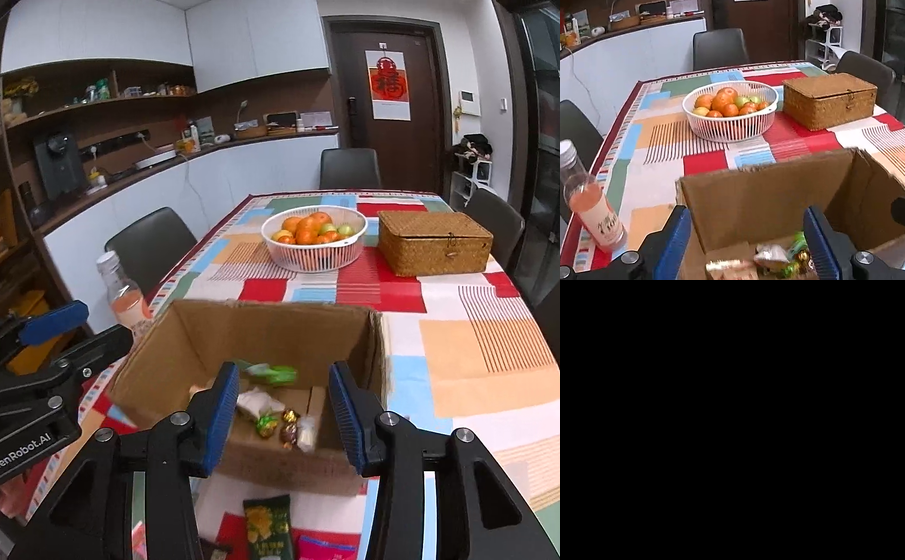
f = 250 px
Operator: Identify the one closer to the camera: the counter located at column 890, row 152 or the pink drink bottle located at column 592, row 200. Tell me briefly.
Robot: That would be the pink drink bottle.
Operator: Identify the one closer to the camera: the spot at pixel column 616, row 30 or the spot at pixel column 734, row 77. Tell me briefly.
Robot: That would be the spot at pixel column 734, row 77.
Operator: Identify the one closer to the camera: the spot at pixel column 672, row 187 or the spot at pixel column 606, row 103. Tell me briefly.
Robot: That would be the spot at pixel column 672, row 187.
